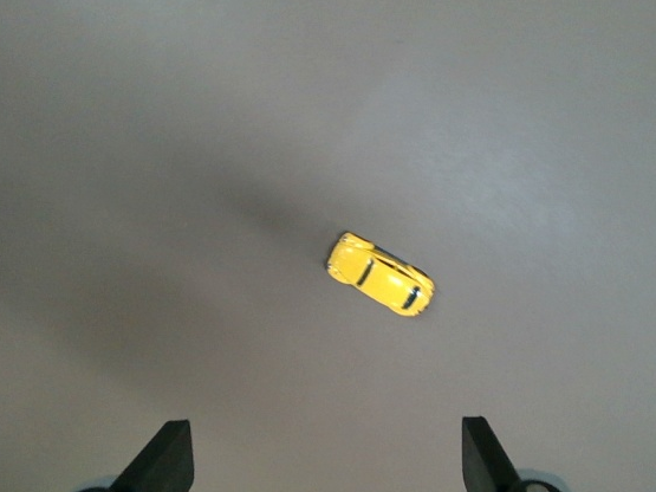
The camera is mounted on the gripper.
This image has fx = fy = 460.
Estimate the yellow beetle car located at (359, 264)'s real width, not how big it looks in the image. roughly 4.2 centimeters
